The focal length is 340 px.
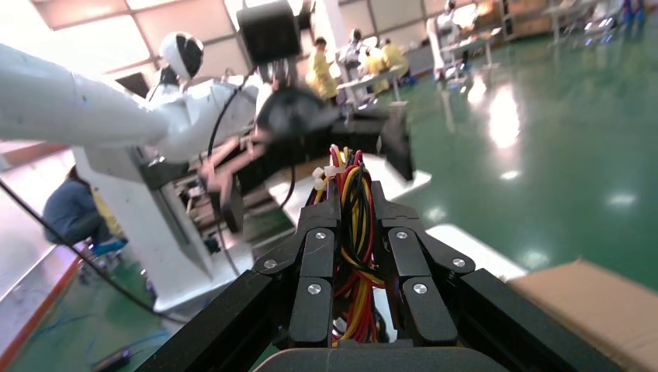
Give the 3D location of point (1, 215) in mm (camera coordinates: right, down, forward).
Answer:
(-3162, 245, 3219)

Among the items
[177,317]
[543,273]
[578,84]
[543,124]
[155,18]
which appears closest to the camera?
[543,273]

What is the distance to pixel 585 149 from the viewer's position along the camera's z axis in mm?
2675

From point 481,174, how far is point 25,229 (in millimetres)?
4455

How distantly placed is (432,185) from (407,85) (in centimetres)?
508.0

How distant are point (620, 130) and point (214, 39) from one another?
551.3cm

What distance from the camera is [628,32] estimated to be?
5936 mm

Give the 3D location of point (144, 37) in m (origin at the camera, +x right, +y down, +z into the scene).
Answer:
(-2.881, -2.347, 5.169)

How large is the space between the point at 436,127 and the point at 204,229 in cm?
313.3

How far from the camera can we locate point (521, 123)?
356.8 cm

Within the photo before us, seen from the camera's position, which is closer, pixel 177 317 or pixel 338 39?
pixel 177 317

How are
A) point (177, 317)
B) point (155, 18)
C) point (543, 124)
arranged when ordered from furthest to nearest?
point (155, 18) → point (543, 124) → point (177, 317)

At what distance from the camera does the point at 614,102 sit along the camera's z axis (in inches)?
131.45

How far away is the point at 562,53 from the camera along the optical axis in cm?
602.7

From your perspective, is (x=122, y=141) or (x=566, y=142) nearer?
(x=122, y=141)

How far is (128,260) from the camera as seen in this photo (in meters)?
3.418

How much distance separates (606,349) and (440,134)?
12.908 ft

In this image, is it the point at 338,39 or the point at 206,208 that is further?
the point at 338,39

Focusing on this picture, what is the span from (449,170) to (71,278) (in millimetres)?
3925

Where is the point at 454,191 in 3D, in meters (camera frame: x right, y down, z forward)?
(0.983, 0.018, 2.709)

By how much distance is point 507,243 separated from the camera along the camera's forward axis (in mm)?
1976

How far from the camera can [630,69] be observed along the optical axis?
13.517 ft

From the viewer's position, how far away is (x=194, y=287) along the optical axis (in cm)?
188.6
